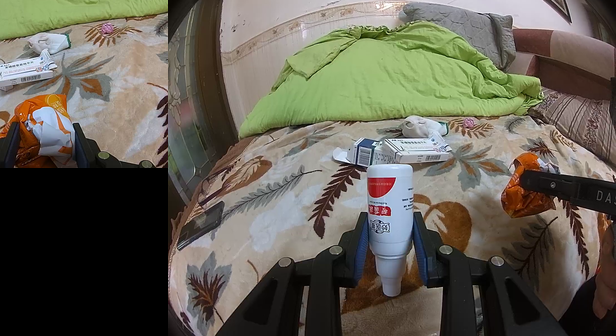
Of the surface at (2,43) and the surface at (118,130), nearest the camera position is the surface at (118,130).
Measured point to point, the surface at (2,43) and the surface at (14,62) are twenty-seven centimetres apart.
The surface at (110,52) lies at roughly thirty centimetres from the camera.
The picture puts the surface at (94,8) at a depth of forty-five centimetres.
Measured from the camera, the surface at (133,150) is fifteen centimetres away.
The camera depth at the surface at (14,62) is twenty-seven centimetres.
